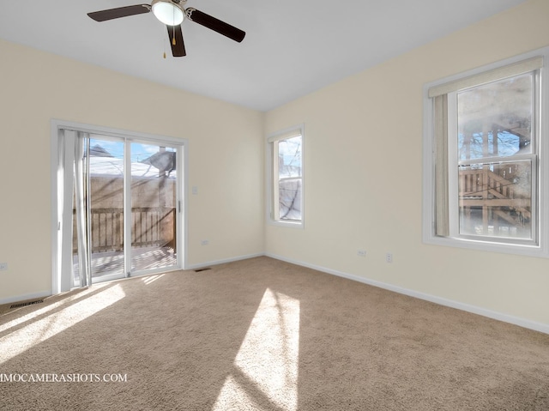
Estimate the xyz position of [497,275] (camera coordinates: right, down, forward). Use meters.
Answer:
(2.14, 0.67, 2.43)

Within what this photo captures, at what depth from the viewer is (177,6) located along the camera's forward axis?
194 centimetres

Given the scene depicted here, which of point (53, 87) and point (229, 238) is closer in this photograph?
point (53, 87)

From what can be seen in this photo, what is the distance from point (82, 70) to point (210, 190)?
232 centimetres

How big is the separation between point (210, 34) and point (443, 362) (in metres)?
3.58

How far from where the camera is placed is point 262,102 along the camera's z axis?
4.64 metres

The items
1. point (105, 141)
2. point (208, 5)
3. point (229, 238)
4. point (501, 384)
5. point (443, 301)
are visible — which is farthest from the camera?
point (229, 238)

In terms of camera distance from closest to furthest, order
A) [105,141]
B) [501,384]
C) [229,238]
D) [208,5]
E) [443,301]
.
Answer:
[501,384] → [208,5] → [443,301] → [105,141] → [229,238]

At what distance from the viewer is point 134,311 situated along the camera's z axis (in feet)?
8.60

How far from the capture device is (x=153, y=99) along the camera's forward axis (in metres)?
3.83

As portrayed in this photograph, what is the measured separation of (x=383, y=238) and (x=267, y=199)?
2500 millimetres

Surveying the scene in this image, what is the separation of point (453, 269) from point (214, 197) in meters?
3.58

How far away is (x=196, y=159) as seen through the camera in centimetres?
427

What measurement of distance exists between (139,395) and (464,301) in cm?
299

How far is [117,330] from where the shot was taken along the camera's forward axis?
2.23 metres

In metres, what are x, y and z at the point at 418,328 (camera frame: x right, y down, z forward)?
(1.29, 1.10, 2.27)

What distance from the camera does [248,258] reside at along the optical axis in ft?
16.1

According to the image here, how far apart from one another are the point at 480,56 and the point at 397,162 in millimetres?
1250

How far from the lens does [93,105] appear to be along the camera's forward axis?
11.0 ft

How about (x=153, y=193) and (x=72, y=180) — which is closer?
(x=72, y=180)

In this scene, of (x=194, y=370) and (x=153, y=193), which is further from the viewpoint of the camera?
(x=153, y=193)

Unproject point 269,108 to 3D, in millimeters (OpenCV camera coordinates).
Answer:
(-93, -1904, 4965)

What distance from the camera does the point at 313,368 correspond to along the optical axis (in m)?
1.72
